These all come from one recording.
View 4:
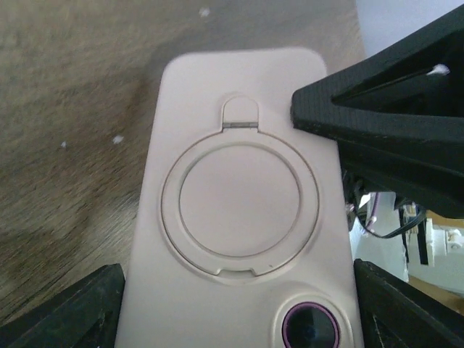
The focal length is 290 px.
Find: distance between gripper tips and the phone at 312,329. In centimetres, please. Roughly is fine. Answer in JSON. {"value_cm": 3}
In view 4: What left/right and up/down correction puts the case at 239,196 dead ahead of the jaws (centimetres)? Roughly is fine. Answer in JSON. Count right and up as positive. {"right_cm": 0, "up_cm": 2}
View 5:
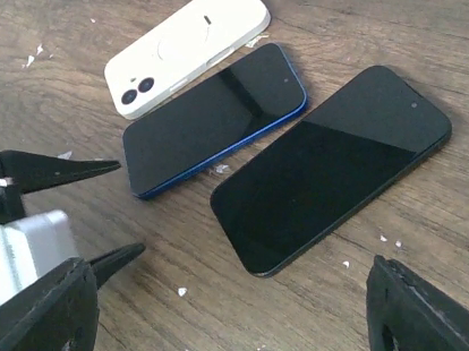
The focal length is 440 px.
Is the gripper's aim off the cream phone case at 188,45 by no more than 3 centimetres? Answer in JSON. {"value": false}
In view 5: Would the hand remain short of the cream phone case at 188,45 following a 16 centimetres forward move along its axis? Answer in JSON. {"value": true}
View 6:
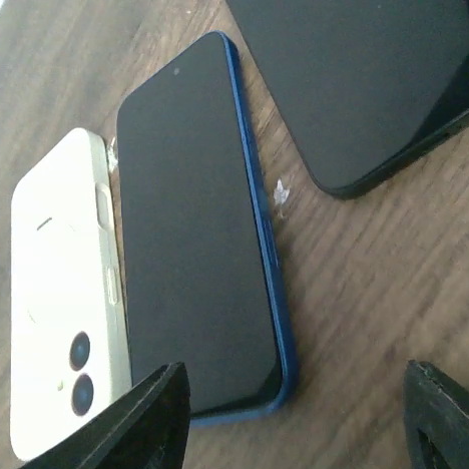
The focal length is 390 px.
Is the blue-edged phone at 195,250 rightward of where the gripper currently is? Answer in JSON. {"value": false}
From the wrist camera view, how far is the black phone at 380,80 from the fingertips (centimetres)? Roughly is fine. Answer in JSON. {"value_cm": 9}
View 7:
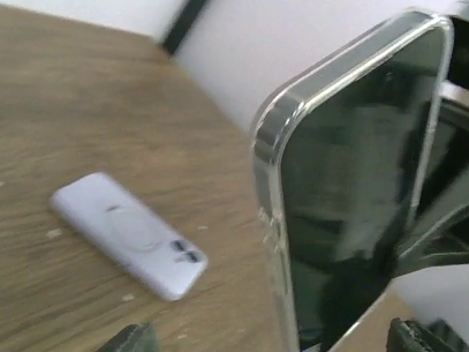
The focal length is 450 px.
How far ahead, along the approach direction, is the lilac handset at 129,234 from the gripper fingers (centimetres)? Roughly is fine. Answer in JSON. {"value_cm": 30}
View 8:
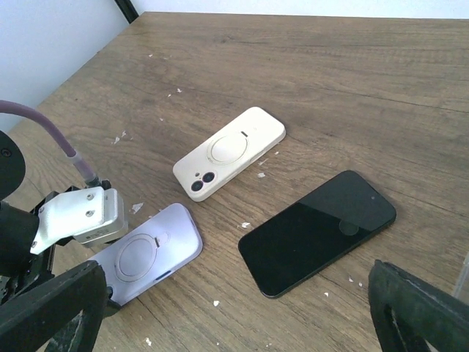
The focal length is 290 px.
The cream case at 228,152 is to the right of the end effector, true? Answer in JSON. {"value": false}
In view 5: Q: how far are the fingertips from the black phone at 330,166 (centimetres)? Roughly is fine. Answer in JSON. {"value_cm": 19}
